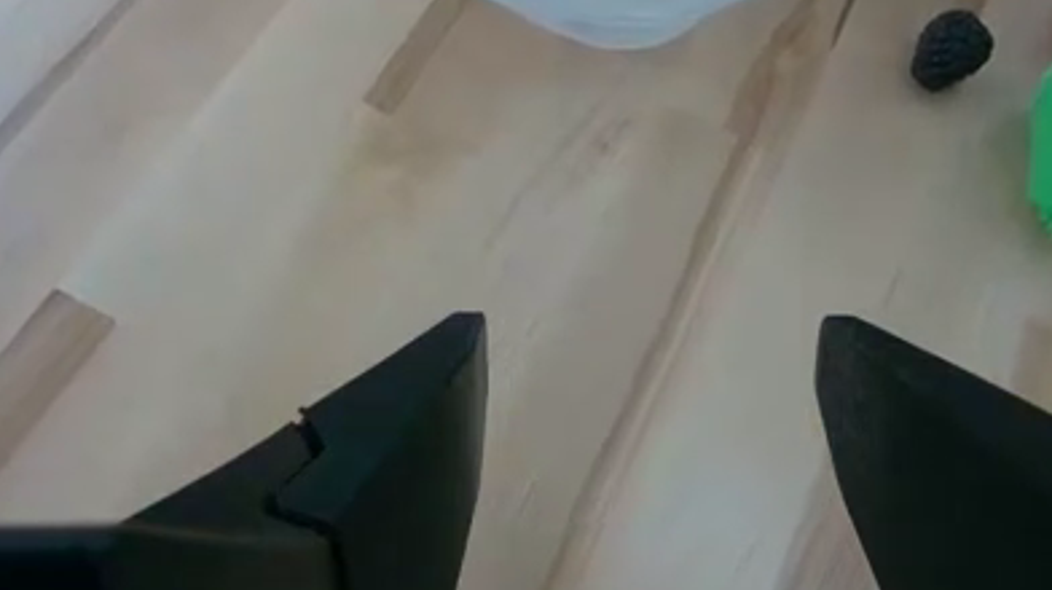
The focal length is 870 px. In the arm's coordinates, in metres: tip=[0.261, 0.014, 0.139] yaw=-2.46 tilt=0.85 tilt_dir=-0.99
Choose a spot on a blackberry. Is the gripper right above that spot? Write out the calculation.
Blackberry: pixel (945, 49)
Where the gripper would land: (561, 518)
Error right in the picture ~ 0.124 m
Error up in the picture ~ 0.143 m
Picture right, in the arm's axes = (cos(yaw), sin(yaw)) = (cos(-2.46), sin(-2.46)) = (-0.777, -0.630)
Picture up, in the arm's axes = (-sin(yaw), cos(yaw)) = (0.630, -0.777)
Move = error right * picture right + error up * picture up = 0.124 * (-0.777, -0.630) + 0.143 * (0.630, -0.777) = (-0.006, -0.189) m
Target = tip + move = (0.261, 0.014) + (-0.006, -0.189) = (0.255, -0.175) m
Length of the move = sqrt((-0.006)**2 + (-0.189)**2) = 0.189 m
Lined up (within 0.02 m)? 0.189 >= 0.02, so no
